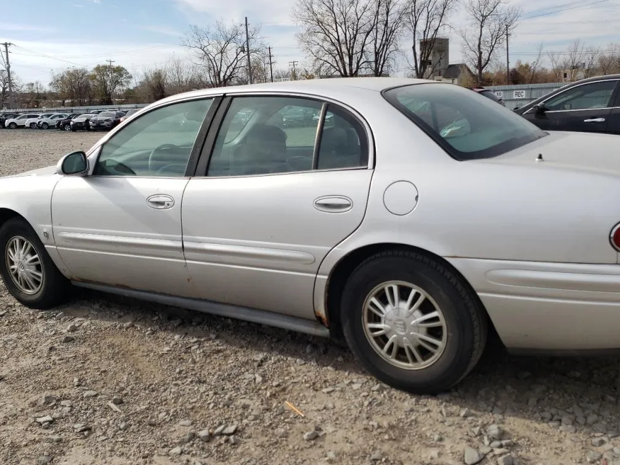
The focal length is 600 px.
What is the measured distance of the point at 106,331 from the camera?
13.1ft

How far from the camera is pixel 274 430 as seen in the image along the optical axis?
9.03ft

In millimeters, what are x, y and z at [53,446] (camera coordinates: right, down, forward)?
(-1156, 966, 2742)

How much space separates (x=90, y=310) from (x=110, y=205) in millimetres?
1011

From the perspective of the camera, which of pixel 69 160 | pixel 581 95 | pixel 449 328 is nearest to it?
pixel 449 328

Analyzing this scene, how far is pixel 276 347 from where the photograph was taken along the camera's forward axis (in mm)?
3597

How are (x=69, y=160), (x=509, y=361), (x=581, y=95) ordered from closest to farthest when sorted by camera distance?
1. (x=509, y=361)
2. (x=69, y=160)
3. (x=581, y=95)

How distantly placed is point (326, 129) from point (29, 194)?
2.32 meters

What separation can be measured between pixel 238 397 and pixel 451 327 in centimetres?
114

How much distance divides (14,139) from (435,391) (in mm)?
37479

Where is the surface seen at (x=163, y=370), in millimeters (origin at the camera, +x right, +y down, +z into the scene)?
(-826, 776, 3407)

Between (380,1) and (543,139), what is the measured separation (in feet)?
192

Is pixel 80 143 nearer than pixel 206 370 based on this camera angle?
No

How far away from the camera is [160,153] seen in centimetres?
373

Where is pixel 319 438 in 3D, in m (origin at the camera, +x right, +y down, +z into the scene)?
(0.04, 0.92, 2.67)

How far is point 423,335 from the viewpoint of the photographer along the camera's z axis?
278cm

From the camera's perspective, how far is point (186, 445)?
2.68 metres

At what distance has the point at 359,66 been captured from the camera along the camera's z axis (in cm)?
5915

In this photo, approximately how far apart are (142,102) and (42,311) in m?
78.4

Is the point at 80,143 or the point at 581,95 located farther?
the point at 80,143

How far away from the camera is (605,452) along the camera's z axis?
2.40m

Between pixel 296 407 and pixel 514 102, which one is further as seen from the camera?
pixel 514 102

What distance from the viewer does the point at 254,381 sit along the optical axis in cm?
320
